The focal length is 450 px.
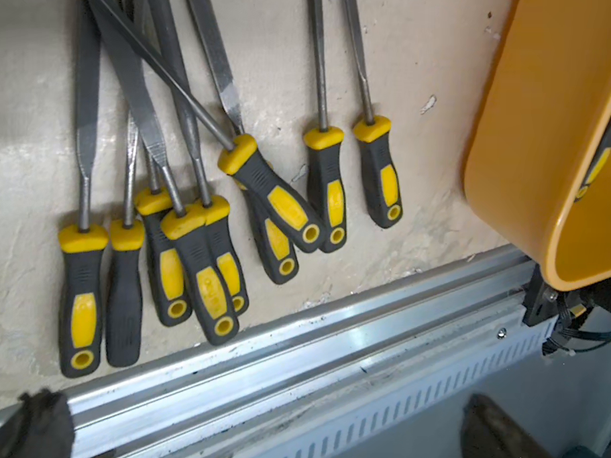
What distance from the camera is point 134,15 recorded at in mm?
135

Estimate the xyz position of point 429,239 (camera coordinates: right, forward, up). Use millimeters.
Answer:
(75, 287, -4)

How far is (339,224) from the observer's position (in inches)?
8.50

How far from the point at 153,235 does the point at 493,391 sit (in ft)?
1.202

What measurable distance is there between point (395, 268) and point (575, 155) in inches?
4.48

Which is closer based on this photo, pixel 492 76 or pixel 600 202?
pixel 492 76

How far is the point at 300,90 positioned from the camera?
186 mm

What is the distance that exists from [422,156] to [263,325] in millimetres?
120

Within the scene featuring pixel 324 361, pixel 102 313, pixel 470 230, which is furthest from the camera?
pixel 470 230

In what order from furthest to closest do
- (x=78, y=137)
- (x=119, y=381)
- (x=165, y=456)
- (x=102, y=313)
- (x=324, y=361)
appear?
(x=324, y=361) > (x=165, y=456) > (x=119, y=381) > (x=102, y=313) > (x=78, y=137)

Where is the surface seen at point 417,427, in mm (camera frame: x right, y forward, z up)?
(85, 385, -142)

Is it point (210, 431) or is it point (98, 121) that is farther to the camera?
point (210, 431)

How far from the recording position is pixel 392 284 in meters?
0.289

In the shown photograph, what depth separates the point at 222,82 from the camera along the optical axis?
163 mm

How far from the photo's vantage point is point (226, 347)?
0.235m

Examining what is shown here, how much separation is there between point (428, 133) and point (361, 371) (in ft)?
0.493

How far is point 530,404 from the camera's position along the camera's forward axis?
499 millimetres

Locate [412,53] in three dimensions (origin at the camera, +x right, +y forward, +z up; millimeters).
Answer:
(50, 209, 78)

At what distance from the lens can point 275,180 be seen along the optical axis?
0.174 m

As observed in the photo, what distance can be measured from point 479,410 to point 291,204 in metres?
0.100

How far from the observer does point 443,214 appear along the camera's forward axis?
0.929ft

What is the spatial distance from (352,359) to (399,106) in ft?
0.511

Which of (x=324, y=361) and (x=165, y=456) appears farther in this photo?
(x=324, y=361)
